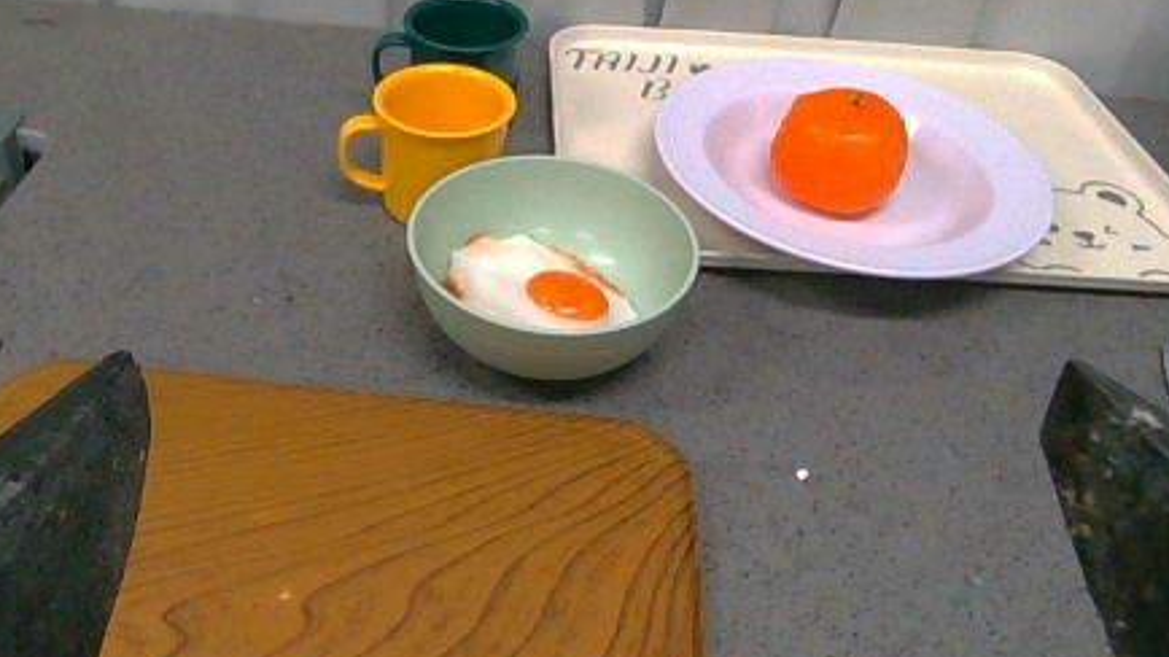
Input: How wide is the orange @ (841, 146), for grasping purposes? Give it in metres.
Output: Approx. 0.068 metres.
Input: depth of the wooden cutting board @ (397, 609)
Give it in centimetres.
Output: Approx. 37.9 centimetres.
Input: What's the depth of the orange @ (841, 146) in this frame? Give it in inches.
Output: Approx. 22.9 inches.
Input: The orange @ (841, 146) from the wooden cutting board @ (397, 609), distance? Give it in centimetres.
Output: Approx. 34.7 centimetres.
